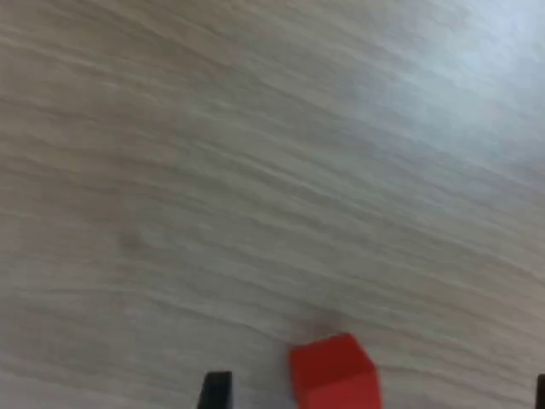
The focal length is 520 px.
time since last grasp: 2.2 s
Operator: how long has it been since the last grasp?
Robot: it's been 2.2 seconds since the last grasp.
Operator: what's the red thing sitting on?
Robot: a wood-look surface
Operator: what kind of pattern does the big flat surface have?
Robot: streaky wood grain
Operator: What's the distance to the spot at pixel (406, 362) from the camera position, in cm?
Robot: 20.9
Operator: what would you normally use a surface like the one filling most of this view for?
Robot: it's a flat surface normally used for putting things on.
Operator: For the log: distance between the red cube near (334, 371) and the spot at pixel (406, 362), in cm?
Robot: 4.5
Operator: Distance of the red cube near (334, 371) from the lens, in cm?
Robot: 17.8
